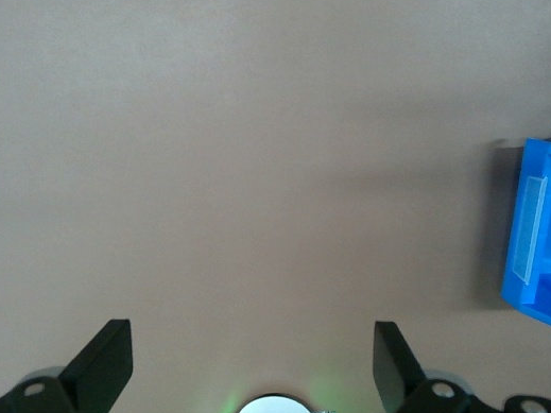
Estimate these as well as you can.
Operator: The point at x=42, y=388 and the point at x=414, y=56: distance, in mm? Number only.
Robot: 561
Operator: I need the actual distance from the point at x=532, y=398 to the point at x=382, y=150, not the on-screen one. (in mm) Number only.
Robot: 513
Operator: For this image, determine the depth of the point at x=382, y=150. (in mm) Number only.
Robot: 589
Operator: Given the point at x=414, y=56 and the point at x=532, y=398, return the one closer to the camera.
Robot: point at x=532, y=398
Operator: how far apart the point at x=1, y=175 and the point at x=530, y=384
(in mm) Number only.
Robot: 929
